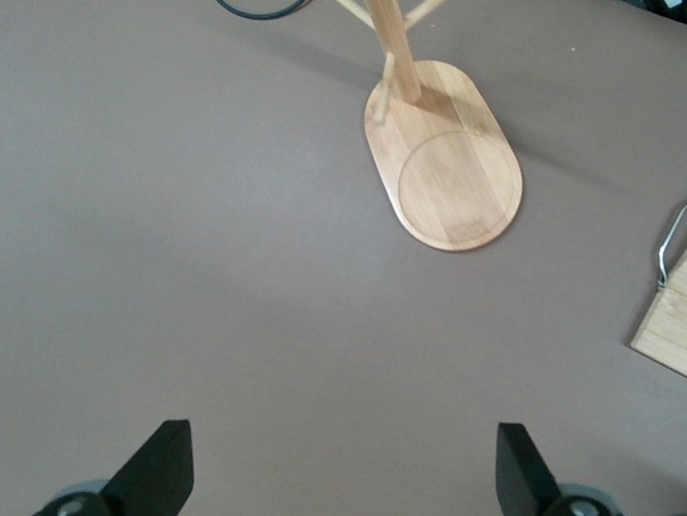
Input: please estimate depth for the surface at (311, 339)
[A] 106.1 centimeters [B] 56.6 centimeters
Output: [B]
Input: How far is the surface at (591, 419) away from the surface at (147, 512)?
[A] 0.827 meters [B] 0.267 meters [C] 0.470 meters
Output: [C]
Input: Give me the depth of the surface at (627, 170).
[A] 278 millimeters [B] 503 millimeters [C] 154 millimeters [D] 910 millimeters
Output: [B]
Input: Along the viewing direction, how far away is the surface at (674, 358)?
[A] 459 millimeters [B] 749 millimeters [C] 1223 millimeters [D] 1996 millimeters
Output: [A]
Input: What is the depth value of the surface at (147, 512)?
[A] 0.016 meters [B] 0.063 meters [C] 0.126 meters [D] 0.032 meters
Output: [C]
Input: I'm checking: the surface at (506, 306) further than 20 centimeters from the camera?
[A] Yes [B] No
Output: [A]
